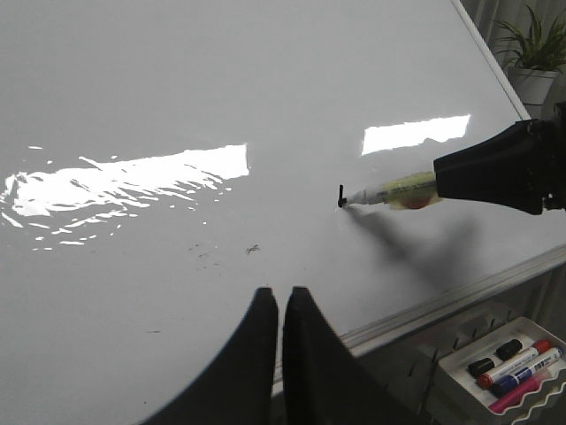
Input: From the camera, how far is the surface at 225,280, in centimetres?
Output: I'd say 28.8 cm.
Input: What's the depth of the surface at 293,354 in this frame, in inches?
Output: It's about 3.5 in away.
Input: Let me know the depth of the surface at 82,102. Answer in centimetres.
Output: Somewhere near 29.1 cm.
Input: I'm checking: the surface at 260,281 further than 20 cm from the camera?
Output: yep
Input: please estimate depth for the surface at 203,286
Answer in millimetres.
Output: 280 mm from the camera.
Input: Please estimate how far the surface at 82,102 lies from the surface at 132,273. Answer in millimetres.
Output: Roughly 119 mm in a straight line.
